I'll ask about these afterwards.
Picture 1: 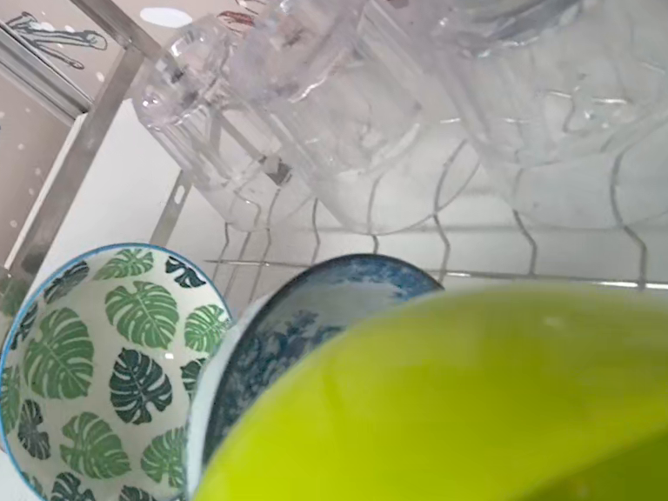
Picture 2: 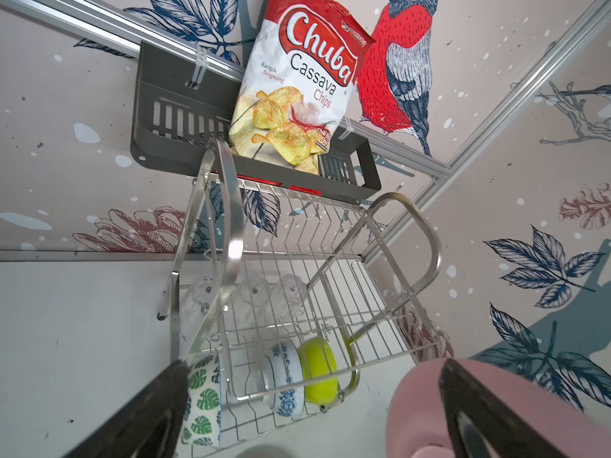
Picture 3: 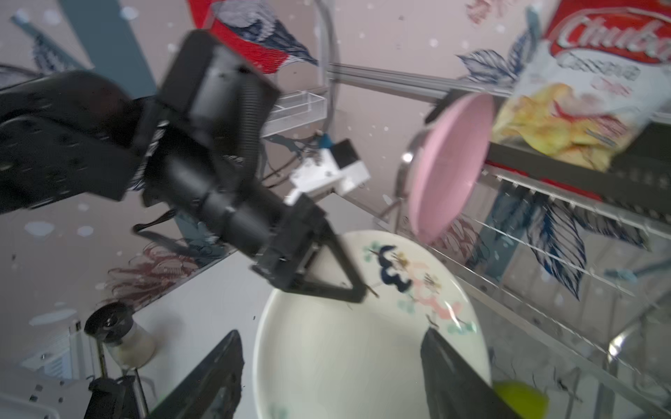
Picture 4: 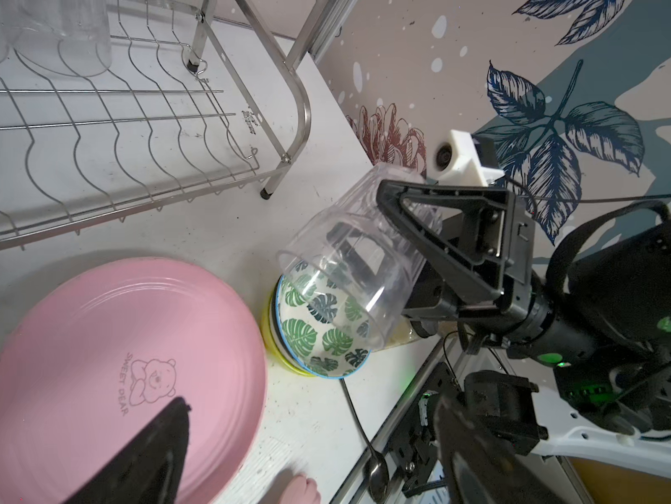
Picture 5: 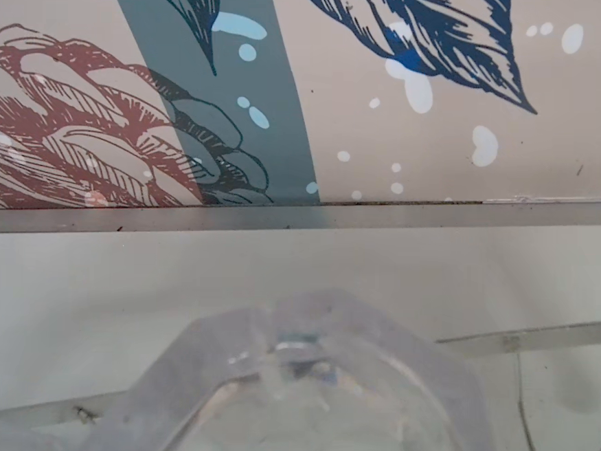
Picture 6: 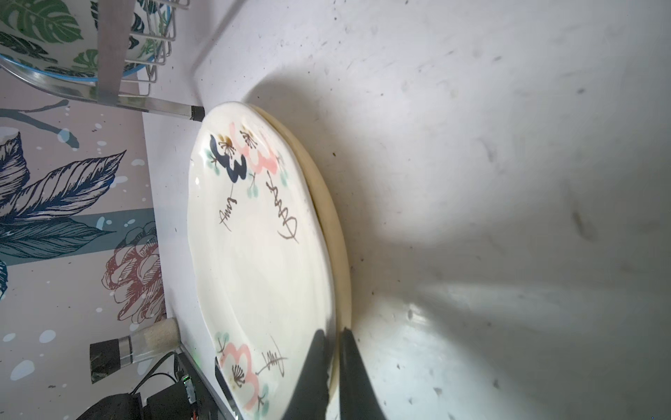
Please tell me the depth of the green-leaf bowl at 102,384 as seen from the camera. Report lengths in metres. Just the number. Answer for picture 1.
0.302
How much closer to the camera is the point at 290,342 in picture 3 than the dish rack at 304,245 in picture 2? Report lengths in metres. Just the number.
0.653
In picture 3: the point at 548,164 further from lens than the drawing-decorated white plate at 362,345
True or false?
True
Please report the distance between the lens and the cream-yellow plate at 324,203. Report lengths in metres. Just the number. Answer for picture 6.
0.098
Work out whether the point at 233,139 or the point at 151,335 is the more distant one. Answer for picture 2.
point at 151,335
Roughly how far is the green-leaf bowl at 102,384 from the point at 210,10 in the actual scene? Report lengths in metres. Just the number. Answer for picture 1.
0.394
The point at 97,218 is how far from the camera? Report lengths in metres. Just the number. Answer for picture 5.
0.368
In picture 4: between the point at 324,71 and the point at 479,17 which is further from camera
point at 324,71
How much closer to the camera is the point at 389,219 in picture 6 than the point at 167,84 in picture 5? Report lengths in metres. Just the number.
0.190
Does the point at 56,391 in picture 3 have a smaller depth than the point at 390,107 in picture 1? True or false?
False
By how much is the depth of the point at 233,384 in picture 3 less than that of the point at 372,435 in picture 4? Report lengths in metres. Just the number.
0.305
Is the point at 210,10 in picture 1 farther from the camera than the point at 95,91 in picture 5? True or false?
True
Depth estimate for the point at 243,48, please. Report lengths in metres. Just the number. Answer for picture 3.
0.576
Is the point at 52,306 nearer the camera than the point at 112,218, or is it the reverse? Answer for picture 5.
point at 52,306
